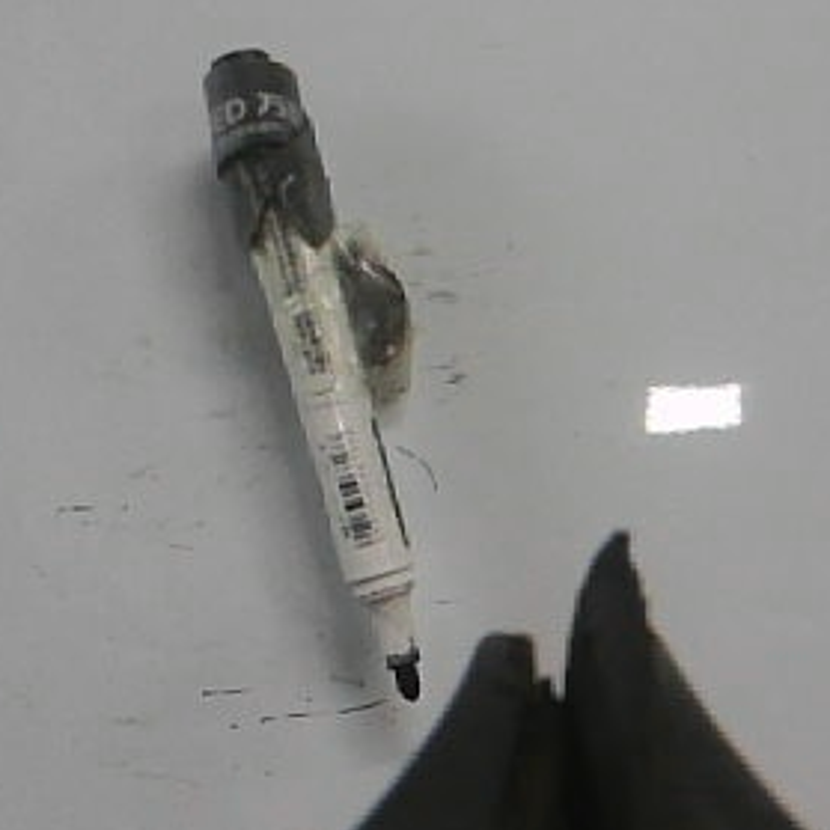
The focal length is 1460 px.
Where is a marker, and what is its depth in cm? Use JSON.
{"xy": [266, 156], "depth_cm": 29.9}
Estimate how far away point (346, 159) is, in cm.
32.9
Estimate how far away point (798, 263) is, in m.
0.33
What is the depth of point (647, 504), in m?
0.32
